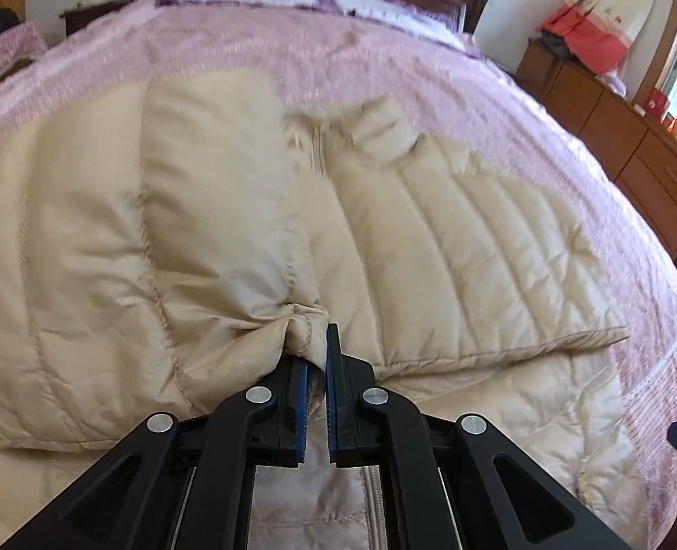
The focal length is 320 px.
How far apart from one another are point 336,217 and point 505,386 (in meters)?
0.126

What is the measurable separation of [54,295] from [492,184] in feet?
0.934

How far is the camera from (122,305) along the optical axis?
0.310 feet

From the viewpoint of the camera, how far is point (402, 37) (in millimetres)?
863

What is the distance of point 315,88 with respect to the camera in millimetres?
358

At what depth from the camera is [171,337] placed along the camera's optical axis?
98mm

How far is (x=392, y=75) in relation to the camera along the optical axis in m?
0.482

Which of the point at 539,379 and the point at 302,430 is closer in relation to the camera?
the point at 302,430

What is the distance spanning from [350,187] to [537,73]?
2.249 meters

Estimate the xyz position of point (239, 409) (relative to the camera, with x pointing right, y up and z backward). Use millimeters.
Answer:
(-23, -33, -70)

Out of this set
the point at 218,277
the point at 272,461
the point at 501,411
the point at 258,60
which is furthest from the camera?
the point at 258,60

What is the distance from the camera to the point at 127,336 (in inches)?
3.64

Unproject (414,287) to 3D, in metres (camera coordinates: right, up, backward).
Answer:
(0.036, -0.006, -0.147)

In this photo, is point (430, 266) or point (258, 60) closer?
point (430, 266)

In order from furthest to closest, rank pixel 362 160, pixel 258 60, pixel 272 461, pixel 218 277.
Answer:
1. pixel 258 60
2. pixel 362 160
3. pixel 218 277
4. pixel 272 461

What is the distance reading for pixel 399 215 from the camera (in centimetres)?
17.3

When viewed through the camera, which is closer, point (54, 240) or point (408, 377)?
point (54, 240)

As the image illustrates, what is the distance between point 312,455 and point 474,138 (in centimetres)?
42.9

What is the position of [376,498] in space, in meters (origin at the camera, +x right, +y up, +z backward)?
(0.016, -0.088, -0.102)

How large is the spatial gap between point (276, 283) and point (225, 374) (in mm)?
37

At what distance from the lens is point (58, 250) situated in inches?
3.23

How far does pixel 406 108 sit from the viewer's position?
1.265ft

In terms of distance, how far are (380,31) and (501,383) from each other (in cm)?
107.7
